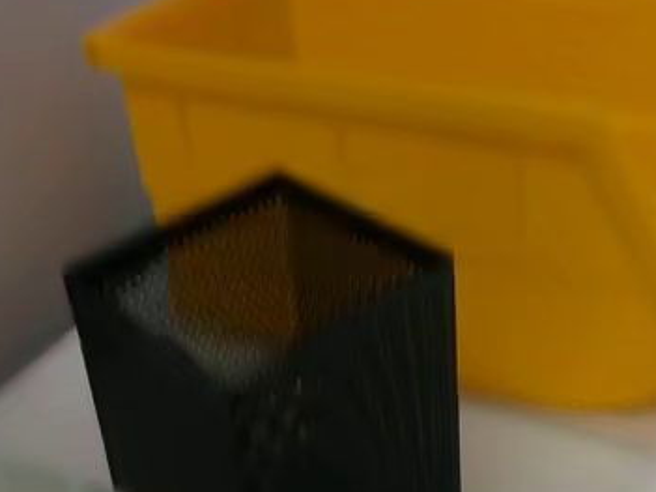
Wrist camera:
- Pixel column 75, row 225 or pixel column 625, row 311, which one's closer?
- pixel column 625, row 311
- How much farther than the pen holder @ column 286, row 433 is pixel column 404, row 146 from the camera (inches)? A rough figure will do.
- approximately 4 inches
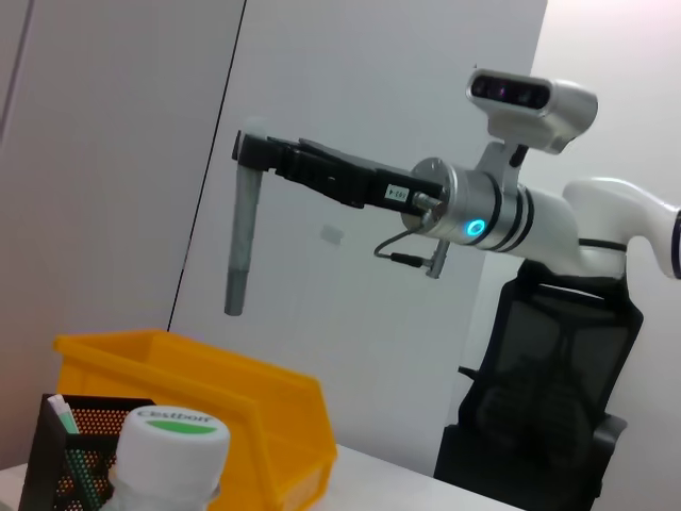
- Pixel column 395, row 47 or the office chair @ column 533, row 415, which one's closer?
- pixel column 395, row 47
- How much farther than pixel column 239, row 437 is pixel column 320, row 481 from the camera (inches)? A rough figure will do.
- approximately 4 inches
